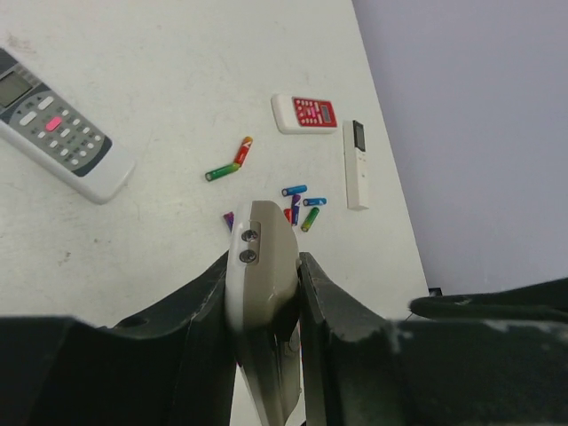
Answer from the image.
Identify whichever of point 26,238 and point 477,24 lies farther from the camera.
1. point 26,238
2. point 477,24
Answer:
2
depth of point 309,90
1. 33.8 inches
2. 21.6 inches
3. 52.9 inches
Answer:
2
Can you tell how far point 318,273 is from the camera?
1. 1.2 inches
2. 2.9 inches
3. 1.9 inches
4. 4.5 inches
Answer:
4
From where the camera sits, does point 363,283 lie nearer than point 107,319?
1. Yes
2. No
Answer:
2
